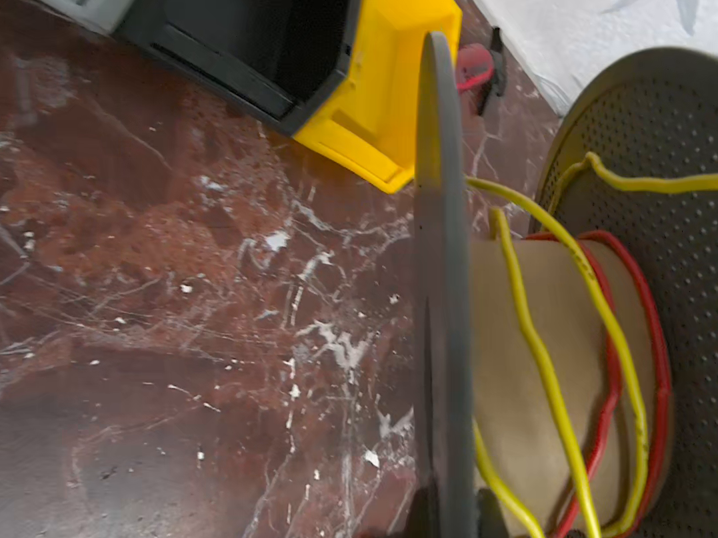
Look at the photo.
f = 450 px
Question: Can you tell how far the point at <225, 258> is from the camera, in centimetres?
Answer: Around 37 centimetres.

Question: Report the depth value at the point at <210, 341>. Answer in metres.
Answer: I'd say 0.36 metres.

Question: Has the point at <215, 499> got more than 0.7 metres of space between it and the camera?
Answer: No.

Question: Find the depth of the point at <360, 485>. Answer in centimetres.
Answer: 48 centimetres or so.

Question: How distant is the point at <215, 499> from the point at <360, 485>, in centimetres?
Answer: Somewhere around 16 centimetres.

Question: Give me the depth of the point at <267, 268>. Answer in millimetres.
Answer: It's roughly 391 millimetres from the lens.

